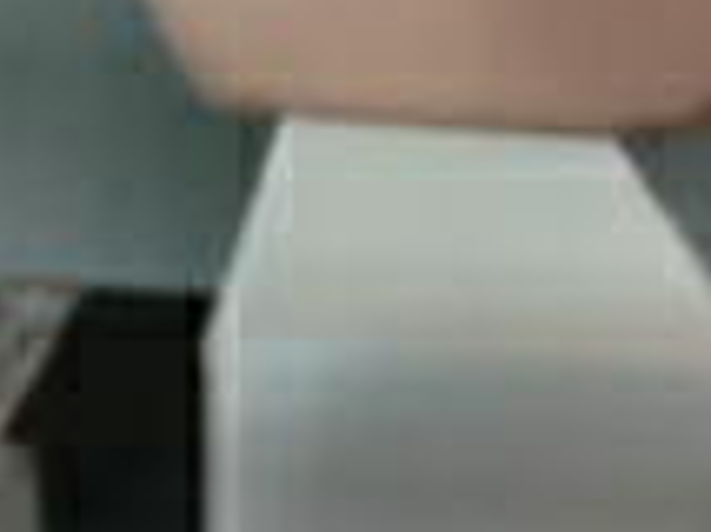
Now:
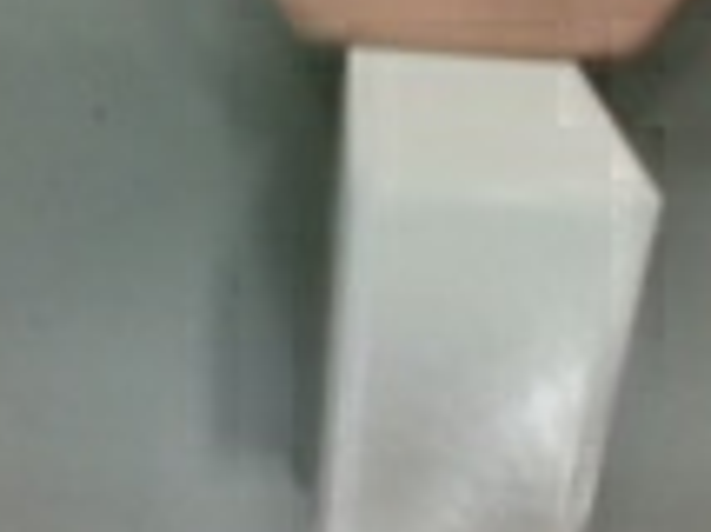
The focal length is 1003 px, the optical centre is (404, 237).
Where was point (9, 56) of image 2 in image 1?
[57, 144]
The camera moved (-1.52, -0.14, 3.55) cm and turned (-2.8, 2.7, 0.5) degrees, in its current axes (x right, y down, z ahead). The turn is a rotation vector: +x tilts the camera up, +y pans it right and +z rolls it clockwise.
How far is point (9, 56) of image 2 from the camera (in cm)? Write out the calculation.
Same point in image 1: (57, 144)
Lens distortion: small
Without the rotation = (57, 144) rotated by (2.8, -2.7, -0.5) degrees = (0, 96)
Parallax in y = 96 - 56 = 40 px
Pixels from centre = 96 - 237 = -141 px
Depth = (focal length × move down - pixels from centre × move ahead) / parallax = (1003 × (-0.14) - (-141) × 3.55) / 40 = (-140.42 - (-500.55)) / 40 = 360.13 / 40 = 9.0 cm
